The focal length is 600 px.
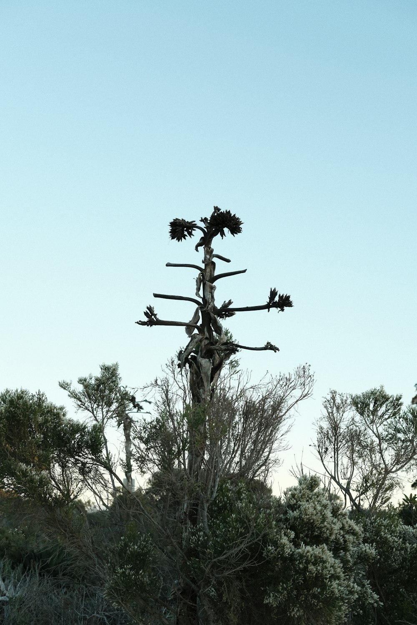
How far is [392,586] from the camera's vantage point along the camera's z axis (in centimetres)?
1195

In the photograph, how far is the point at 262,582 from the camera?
9.59m

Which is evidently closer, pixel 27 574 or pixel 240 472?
pixel 240 472

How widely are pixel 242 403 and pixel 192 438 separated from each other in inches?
94.2

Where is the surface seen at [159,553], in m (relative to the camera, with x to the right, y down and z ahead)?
(-0.84, 4.11, 10.18)

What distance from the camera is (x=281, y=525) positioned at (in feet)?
32.7

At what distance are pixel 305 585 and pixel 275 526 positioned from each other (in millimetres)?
964

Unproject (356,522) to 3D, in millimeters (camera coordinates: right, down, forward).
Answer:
(3093, 4393, 12523)

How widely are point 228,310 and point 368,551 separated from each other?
5.36m

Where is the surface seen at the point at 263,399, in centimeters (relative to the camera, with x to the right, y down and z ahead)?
(116, 183, 1259)

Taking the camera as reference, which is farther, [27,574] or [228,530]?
[27,574]

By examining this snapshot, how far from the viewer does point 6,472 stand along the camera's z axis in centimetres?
1049

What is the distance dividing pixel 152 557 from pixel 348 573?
11.6ft

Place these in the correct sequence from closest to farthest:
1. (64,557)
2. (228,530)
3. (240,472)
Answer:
1. (228,530)
2. (240,472)
3. (64,557)

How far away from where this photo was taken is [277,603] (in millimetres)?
8930

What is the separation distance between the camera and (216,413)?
10.5 metres

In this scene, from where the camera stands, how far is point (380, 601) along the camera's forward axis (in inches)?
435

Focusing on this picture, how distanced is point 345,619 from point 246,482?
279 cm

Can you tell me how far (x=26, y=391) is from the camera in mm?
12062

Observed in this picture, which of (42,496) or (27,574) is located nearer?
(42,496)

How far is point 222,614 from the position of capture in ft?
31.0

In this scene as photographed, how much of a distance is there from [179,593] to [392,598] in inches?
187

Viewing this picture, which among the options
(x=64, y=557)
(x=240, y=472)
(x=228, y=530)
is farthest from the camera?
(x=64, y=557)
